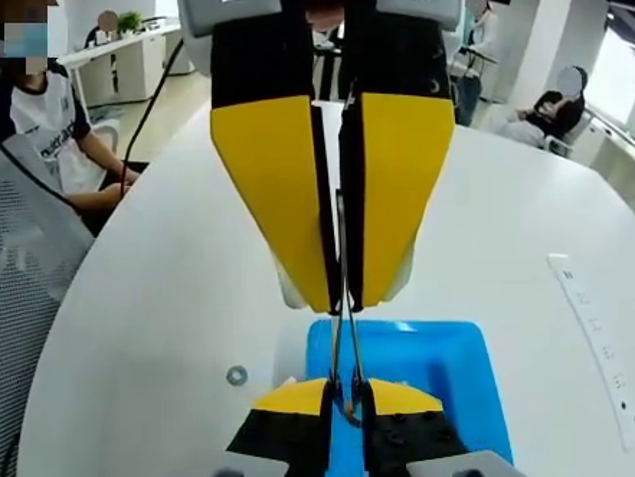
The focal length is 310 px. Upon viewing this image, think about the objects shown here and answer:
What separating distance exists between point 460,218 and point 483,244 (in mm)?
50

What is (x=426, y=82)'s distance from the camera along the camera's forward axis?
0.057m

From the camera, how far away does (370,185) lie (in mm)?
61

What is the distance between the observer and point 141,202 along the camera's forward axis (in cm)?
33.4

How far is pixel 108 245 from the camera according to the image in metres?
0.279

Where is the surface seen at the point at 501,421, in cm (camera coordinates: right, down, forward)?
(10.8, 11.2, 13.5)

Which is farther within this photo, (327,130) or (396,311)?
(327,130)

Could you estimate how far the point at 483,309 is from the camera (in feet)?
0.867

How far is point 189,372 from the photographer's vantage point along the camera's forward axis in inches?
7.85

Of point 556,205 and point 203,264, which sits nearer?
point 203,264

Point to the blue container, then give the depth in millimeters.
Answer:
[464, 369], 188 millimeters

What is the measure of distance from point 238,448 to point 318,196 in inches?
2.55

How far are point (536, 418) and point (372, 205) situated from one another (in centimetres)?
26.3

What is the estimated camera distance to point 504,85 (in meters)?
3.286

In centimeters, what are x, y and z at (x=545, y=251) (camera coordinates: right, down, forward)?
(31.6, 1.7, 33.9)

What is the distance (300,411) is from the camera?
80 mm

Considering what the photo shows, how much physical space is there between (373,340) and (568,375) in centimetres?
22.0

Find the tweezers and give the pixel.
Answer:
[346, 326]

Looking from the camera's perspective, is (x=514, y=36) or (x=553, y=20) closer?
(x=553, y=20)
